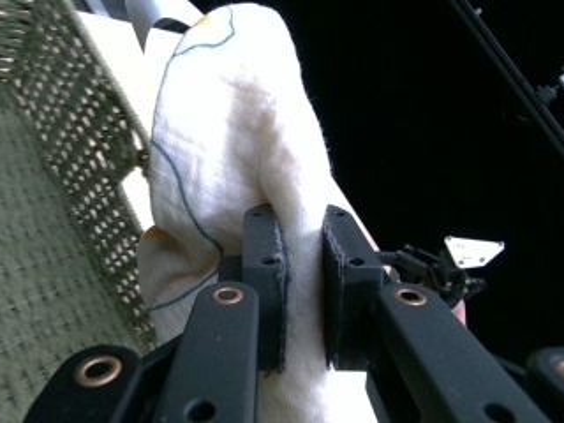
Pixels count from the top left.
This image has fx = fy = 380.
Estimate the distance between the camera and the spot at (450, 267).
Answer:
53.6 centimetres.
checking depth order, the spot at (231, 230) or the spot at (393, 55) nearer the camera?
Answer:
The spot at (231, 230).
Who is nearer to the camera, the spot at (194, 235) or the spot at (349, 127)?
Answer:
The spot at (194, 235).
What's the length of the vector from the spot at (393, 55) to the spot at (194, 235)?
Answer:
150.4 centimetres.
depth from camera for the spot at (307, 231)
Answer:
9.0 centimetres.
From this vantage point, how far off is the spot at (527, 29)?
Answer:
126.0 centimetres.
